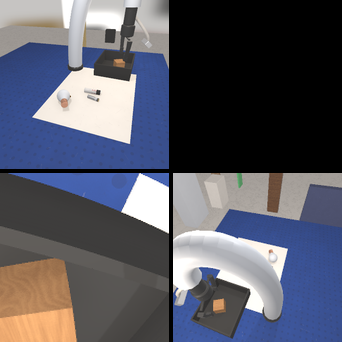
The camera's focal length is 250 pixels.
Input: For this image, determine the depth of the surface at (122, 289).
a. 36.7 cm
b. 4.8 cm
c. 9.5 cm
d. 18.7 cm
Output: d
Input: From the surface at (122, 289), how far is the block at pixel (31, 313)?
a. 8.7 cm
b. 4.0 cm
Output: a
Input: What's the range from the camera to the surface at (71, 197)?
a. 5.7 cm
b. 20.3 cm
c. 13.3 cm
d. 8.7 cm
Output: c
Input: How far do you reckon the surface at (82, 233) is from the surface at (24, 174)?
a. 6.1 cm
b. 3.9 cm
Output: a
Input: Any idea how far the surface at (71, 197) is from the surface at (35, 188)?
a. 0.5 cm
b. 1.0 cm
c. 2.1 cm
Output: c
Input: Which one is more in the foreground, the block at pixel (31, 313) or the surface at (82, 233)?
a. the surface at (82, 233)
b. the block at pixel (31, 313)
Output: a
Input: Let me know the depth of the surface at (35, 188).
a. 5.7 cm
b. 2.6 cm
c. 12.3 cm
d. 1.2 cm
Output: c
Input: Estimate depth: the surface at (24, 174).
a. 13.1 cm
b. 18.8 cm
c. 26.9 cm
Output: a
